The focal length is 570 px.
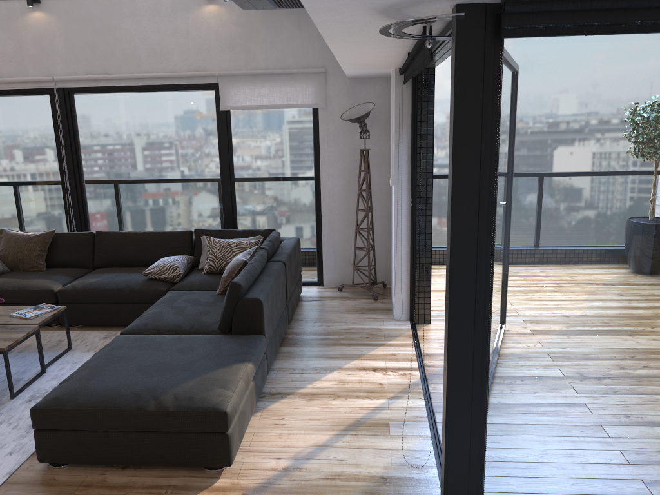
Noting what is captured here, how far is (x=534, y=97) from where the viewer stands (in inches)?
78.2

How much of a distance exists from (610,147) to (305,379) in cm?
246

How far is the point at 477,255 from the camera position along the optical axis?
2097 millimetres

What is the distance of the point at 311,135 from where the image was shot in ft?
18.5

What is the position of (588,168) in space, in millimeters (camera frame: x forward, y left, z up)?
(2031, -917, 312)

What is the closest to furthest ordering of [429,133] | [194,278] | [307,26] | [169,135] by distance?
1. [429,133]
2. [194,278]
3. [307,26]
4. [169,135]

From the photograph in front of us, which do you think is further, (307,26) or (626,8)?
(307,26)

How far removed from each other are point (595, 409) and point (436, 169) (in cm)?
4098

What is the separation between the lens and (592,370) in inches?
86.9

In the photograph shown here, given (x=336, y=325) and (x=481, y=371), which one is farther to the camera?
(x=336, y=325)

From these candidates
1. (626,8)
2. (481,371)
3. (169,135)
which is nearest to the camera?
(626,8)

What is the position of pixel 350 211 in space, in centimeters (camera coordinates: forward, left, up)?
(570, -21, 44)

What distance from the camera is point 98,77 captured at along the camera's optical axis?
5522 millimetres

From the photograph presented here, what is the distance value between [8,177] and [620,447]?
19.8ft

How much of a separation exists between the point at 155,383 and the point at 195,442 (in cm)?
39

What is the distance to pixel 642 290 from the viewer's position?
212cm

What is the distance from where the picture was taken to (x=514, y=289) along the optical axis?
7.07ft

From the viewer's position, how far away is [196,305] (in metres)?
4.18

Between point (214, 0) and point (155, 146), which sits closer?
point (214, 0)

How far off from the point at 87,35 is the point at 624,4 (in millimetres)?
5095

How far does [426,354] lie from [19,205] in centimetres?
455

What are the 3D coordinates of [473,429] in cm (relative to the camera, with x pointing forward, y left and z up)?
(226, -57, -69)

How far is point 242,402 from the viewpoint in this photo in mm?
3075
